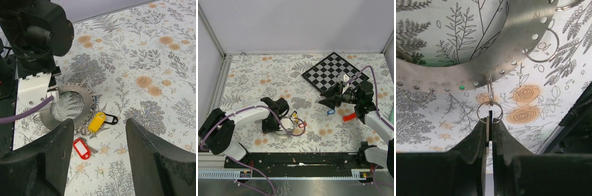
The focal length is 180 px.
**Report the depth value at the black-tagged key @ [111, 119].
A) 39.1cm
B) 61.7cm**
A

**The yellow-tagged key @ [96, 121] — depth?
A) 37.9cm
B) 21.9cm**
A

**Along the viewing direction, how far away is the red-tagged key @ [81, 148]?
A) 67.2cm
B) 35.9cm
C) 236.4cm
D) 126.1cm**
B

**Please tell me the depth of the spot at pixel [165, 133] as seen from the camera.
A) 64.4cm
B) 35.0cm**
B

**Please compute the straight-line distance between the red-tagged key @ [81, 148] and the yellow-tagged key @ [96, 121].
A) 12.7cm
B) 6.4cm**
B

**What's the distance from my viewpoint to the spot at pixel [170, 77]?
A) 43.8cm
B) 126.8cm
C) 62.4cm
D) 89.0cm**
A

